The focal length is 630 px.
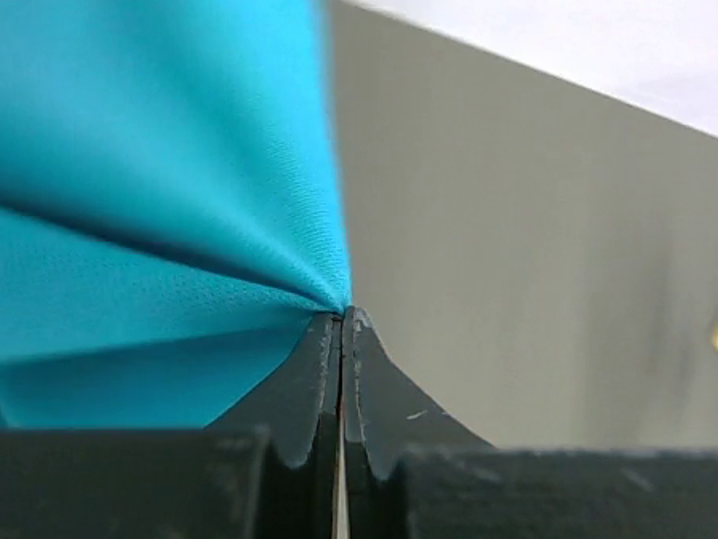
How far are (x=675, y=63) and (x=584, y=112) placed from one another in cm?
9.0

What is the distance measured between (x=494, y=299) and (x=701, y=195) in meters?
0.322

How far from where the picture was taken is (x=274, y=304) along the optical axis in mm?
145

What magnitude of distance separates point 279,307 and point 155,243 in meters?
0.035

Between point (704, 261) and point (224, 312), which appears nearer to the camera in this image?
point (224, 312)

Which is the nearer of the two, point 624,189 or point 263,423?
point 263,423

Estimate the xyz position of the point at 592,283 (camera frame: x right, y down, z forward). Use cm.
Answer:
(22.2, 1.3, 60.2)

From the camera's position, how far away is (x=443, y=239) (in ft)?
1.676

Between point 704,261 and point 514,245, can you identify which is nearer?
point 514,245

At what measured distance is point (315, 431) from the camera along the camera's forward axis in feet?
0.257

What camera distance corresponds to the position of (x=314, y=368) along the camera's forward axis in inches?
4.07

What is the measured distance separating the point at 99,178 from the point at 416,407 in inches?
4.13

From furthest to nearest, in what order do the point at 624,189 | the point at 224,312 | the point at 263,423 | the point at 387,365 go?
the point at 624,189
the point at 224,312
the point at 387,365
the point at 263,423

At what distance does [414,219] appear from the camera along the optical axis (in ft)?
1.629

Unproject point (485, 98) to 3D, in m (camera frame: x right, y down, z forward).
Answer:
(0.108, -0.147, 0.533)

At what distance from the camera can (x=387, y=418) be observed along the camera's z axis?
8.4 cm

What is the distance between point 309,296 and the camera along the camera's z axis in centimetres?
14.6

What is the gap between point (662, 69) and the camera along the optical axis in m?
0.548

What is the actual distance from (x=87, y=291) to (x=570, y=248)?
51.5cm

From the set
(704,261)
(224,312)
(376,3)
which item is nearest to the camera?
(224,312)

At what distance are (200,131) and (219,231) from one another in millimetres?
29

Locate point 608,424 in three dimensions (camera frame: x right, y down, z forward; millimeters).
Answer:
(240, 149, 614)

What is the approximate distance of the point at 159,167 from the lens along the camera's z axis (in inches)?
6.06
